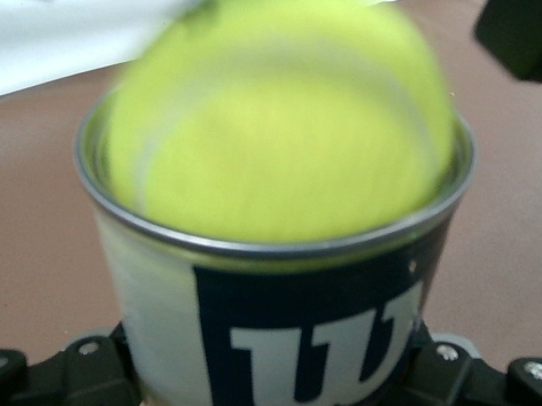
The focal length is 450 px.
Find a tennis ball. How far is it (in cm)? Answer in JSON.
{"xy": [287, 116], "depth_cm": 8.1}
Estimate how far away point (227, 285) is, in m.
0.07
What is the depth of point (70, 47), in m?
0.50
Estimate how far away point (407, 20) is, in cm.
69.6
